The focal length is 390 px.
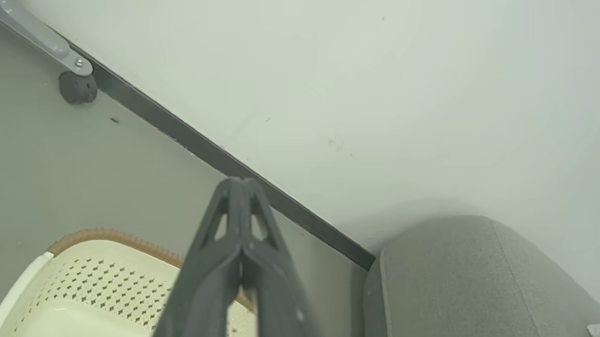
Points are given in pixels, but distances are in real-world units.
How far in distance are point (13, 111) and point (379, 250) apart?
79.4 cm

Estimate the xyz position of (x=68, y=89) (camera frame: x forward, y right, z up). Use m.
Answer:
(0.618, -0.401, 0.140)

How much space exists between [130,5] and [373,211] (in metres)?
0.616

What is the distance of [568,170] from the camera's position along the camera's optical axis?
0.749m

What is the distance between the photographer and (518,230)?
0.847 m

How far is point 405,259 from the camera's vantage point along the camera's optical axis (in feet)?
2.565

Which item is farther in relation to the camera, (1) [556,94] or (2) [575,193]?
(2) [575,193]

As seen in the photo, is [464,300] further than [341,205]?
No

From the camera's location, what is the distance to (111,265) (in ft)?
1.398

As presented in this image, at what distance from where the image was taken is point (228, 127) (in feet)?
2.442

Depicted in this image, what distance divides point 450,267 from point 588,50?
389mm

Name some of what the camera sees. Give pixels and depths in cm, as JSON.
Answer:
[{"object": "basket", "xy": [84, 283], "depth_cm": 43.8}, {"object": "seat", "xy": [463, 320], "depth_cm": 62.2}]

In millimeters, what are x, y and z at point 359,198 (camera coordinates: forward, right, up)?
(833, 122, -64)

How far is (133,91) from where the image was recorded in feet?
2.297

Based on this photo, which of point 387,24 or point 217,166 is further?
point 217,166

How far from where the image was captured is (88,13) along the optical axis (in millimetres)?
616

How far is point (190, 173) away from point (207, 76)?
0.635 ft

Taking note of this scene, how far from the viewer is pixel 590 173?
749mm
